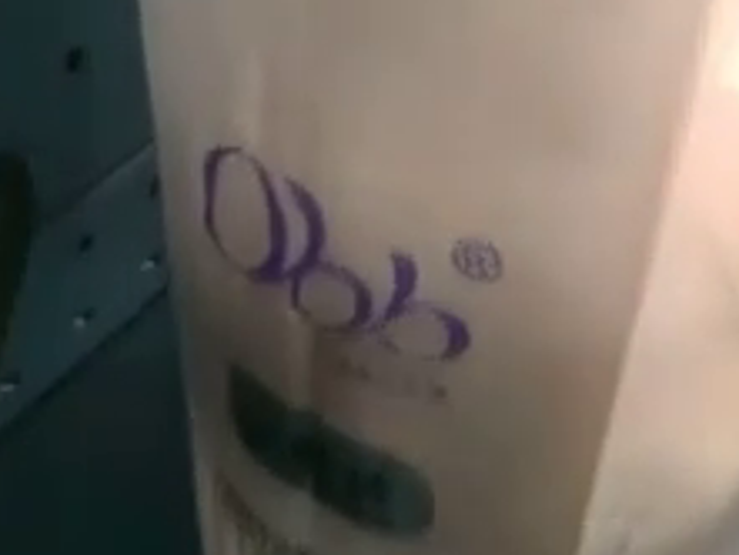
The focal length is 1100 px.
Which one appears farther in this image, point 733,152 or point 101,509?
point 101,509

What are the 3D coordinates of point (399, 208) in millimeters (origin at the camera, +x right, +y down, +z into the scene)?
(2, -5, 84)

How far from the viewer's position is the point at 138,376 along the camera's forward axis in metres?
0.27

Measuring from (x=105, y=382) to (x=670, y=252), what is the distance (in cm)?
20.8

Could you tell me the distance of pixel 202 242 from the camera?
0.10 metres

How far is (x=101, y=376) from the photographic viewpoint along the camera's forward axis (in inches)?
10.59

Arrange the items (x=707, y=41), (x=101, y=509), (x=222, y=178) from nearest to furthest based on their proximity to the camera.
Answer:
(x=707, y=41), (x=222, y=178), (x=101, y=509)

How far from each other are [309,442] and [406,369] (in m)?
0.02

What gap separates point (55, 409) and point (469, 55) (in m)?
0.21

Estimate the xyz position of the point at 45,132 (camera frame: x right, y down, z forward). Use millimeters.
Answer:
(-67, -30, 223)

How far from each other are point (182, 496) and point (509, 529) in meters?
0.16

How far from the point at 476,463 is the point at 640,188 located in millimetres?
33

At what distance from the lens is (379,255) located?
0.289 ft

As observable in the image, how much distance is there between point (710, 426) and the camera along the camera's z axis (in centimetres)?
9.6

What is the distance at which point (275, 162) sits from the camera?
88mm

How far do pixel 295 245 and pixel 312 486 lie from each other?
0.097 ft

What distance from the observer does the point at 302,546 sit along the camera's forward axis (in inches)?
4.57

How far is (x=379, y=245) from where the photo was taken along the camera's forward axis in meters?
0.09

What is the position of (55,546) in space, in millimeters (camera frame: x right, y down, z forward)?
(-69, 59, 241)

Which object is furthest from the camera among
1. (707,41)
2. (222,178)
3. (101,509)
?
(101,509)

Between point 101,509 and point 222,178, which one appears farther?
point 101,509

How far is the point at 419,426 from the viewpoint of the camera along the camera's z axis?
9.8 cm
